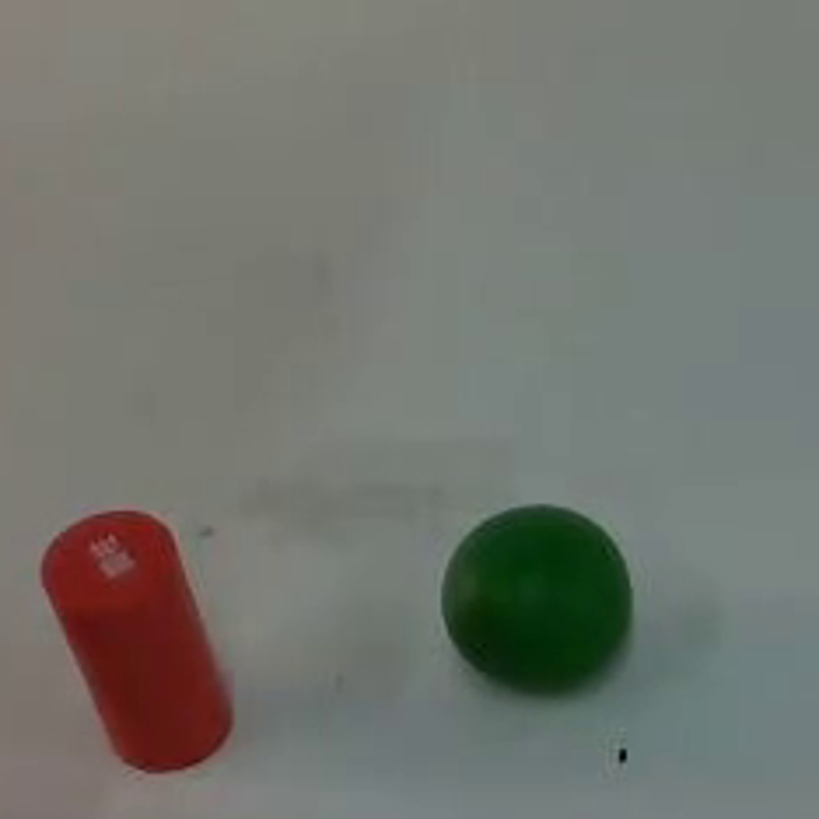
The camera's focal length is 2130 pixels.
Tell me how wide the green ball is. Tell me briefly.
For the green ball, the width is 4.3 centimetres.
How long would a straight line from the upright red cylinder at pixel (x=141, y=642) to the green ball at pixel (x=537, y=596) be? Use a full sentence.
The real-world distance between the upright red cylinder and the green ball is approximately 8.7 centimetres.
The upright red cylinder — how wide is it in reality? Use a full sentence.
Side to side, the width of the upright red cylinder is about 2.8 centimetres.
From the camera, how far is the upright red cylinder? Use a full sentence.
The upright red cylinder is at a depth of 46.1 centimetres.
